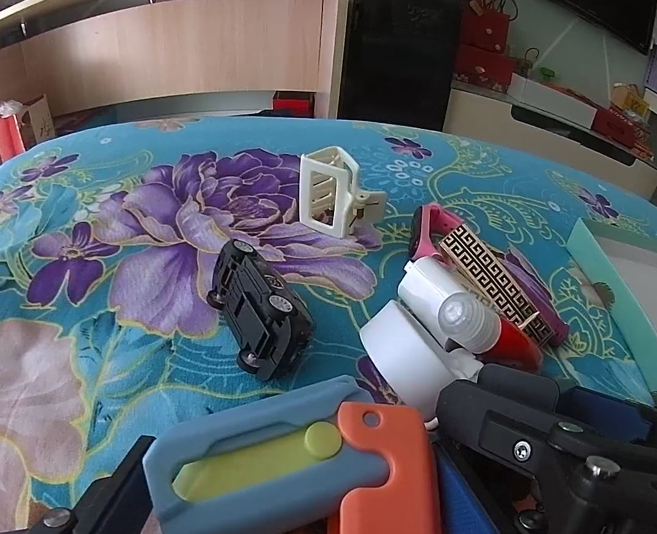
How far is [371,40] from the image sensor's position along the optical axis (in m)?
1.038

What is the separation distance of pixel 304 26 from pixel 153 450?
1.384 metres

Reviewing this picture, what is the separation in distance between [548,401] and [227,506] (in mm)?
96

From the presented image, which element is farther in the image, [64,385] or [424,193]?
[424,193]

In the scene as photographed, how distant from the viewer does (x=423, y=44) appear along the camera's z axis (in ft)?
3.417

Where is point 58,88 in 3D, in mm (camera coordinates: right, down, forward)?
(-1021, -780, 1100)

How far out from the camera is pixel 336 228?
9.24 inches

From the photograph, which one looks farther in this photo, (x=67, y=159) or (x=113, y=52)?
(x=113, y=52)

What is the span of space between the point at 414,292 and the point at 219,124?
11.92 inches

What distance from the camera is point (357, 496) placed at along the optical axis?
0.080 m

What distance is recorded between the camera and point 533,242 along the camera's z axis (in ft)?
0.902

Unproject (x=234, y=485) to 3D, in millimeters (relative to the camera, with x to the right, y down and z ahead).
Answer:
(-22, 53, 79)

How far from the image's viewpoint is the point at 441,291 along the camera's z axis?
0.166 meters

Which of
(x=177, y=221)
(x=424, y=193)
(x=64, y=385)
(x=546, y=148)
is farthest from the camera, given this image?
(x=546, y=148)

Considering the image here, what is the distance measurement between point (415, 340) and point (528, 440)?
56 millimetres

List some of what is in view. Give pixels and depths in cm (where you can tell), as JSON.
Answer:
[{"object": "cream clip", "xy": [327, 192]}, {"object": "black toy car", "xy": [262, 309], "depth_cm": 14.8}]

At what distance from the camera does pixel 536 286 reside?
9.14 inches

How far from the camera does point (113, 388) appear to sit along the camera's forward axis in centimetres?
13.5
